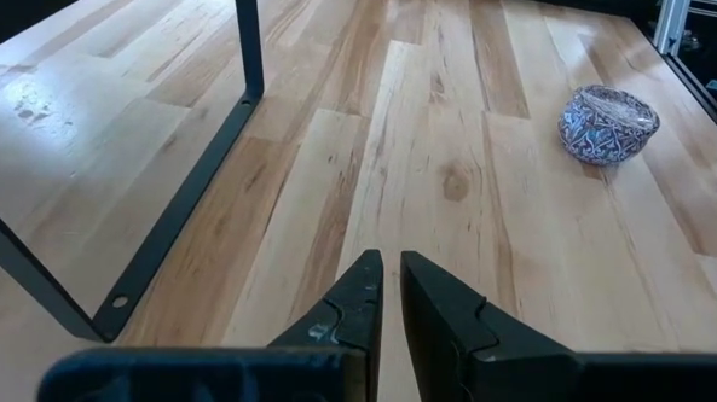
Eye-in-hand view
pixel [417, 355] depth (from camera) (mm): 86
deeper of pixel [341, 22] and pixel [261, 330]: pixel [341, 22]
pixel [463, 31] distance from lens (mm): 438
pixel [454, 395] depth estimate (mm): 65
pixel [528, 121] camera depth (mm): 328
